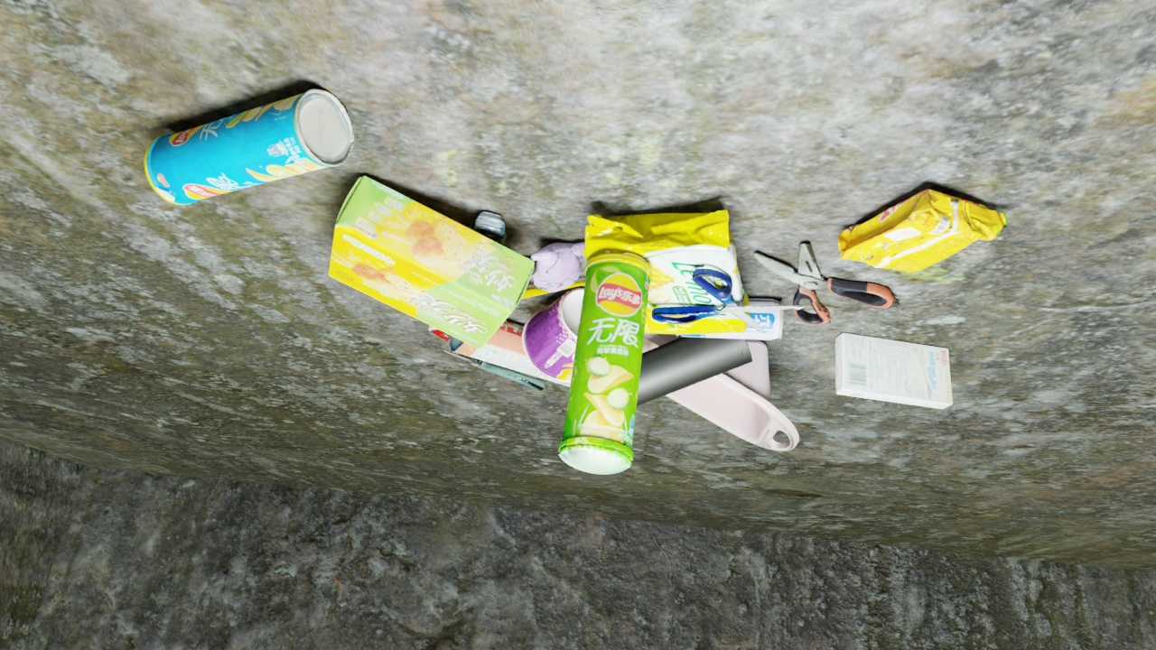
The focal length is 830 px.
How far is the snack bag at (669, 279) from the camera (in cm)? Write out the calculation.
Edges: (584, 254), (735, 254)
Actual size across the view ≈ 17.2 cm
Apparent size = 735 − 584 = 151 px
Distance from the camera = focal length × actual size ÷ apparent size = 830 × 17.2 ÷ 151 = 94.5 cm
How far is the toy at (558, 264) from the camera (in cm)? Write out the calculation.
Edges: (531, 258), (584, 258)
Actual size across the view ≈ 6.4 cm
Apparent size = 584 − 531 = 53 px
Distance from the camera = focal length × actual size ÷ apparent size = 830 × 6.4 ÷ 53 = 100.2 cm
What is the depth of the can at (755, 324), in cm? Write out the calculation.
Edges: (680, 335), (776, 339)
Actual size across the view ≈ 12.4 cm
Apparent size = √((776 − 680)² + (339 − 335)²) = 96 px
Distance from the camera = focal length × actual size ÷ apparent size = 830 × 12.4 ÷ 96 = 107.2 cm
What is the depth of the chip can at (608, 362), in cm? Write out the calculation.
Edges: (614, 252), (593, 473)
Actual size across the view ≈ 22.2 cm
Apparent size = √((614 − 593)² + (473 − 252)²) = 222 px
Distance from the camera = focal length × actual size ÷ apparent size = 830 × 22.2 ÷ 222 = 83.0 cm
